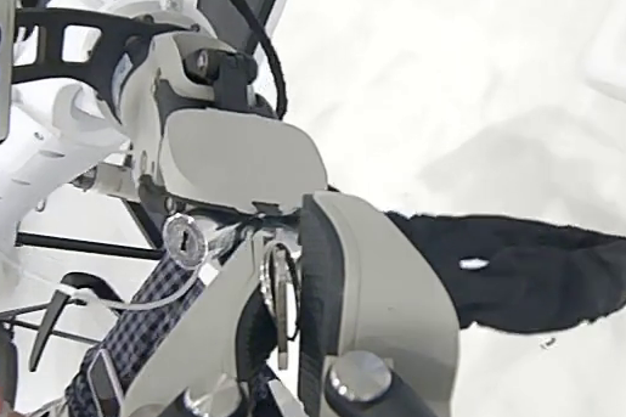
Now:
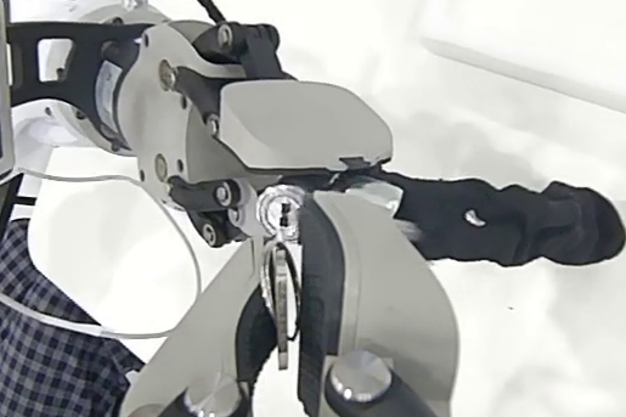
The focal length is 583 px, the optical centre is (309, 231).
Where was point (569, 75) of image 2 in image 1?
out of view
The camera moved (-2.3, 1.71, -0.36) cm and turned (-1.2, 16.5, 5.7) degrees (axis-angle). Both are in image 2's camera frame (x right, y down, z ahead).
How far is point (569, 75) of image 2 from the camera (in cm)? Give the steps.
Same point in image 1: out of view, so can't triangulate
Estimated depth ≈ 37.0 cm
